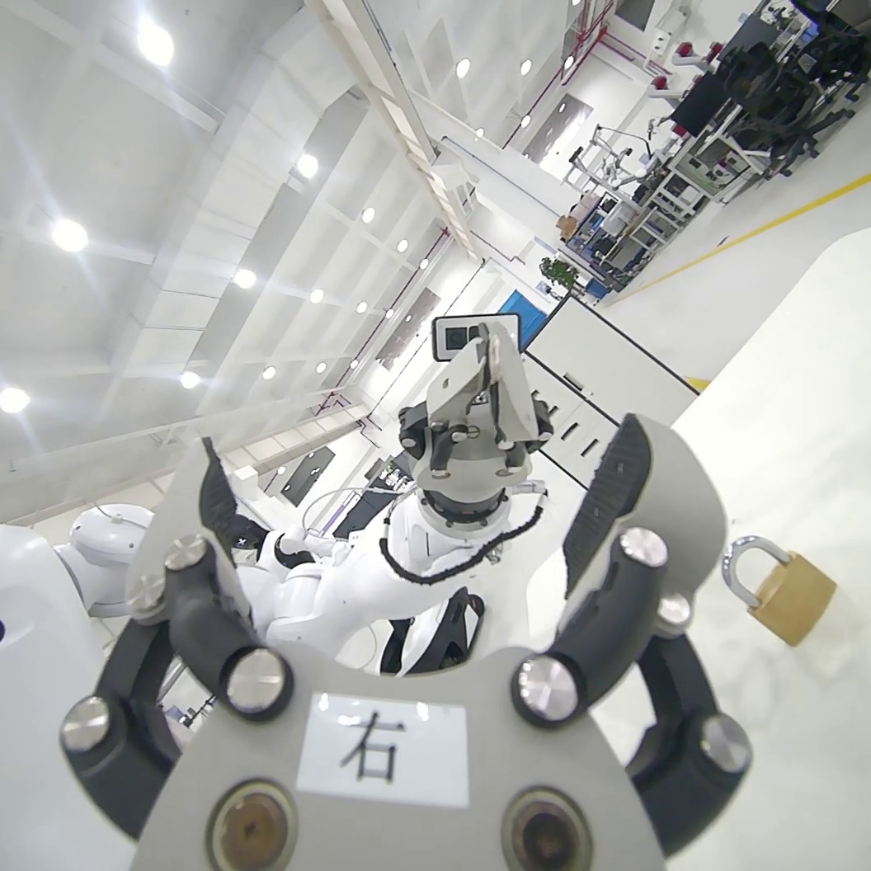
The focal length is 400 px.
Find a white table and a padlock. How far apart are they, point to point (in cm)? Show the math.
White table: pixel (826, 369), depth: about 35.0 cm
Padlock: pixel (794, 605), depth: about 22.2 cm
Gap in the image plane: about 22.6 cm
Depth gap = 35.0 - 22.2 = 12.8 cm
Straight-line distance = sqrt(gap in the image plane^2 + depth gap^2) = sqrt(22.6^2 + 12.8^2) = 26.0 cm
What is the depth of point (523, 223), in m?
6.18
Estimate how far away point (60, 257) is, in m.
2.93
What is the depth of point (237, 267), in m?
4.26
